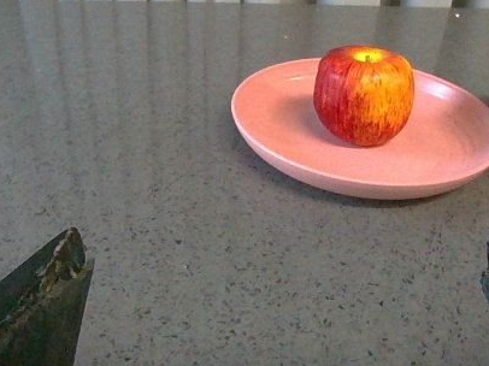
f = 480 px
How far does the plate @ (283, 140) sit to either side of the jaws?
A) 3 centimetres to the left
B) 3 centimetres to the right
Answer: B
Along the gripper's pointing direction, how far is the fingertip plane from the plate?
A) 23 centimetres
B) 14 centimetres
Answer: A
For alignment with the apple, what lateral step should the arm take?
A) 8 centimetres to the right
B) 8 centimetres to the left
Answer: A
what's the forward distance to the apple from the fingertips along the gripper's axis
A) 21 centimetres
B) 53 centimetres
C) 33 centimetres
D) 13 centimetres
Answer: A
